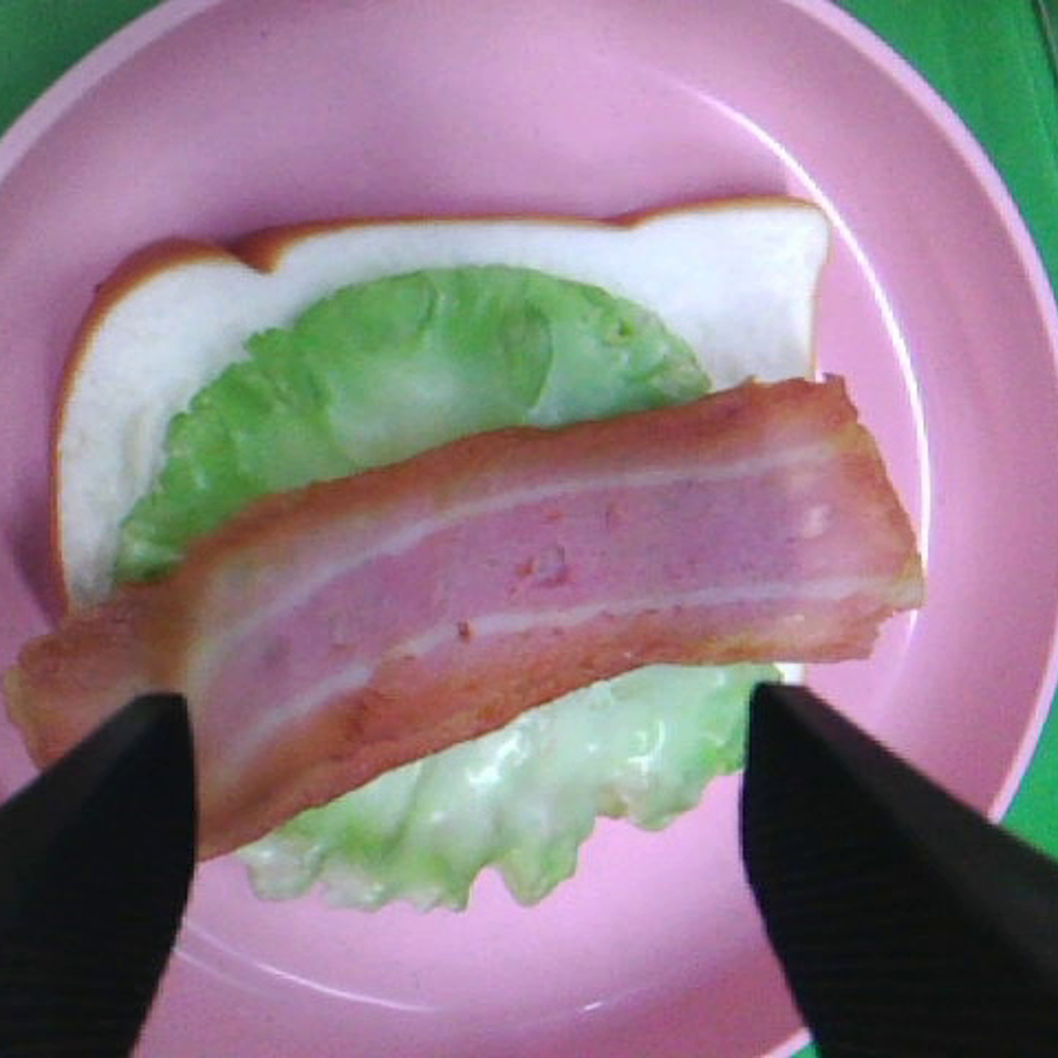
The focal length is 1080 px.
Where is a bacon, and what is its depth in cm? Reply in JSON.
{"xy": [369, 618], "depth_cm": 16.9}
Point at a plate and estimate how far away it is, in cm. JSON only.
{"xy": [221, 120], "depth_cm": 17.0}
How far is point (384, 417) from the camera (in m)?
0.169
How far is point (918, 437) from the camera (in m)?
0.214
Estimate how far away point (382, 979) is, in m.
0.202
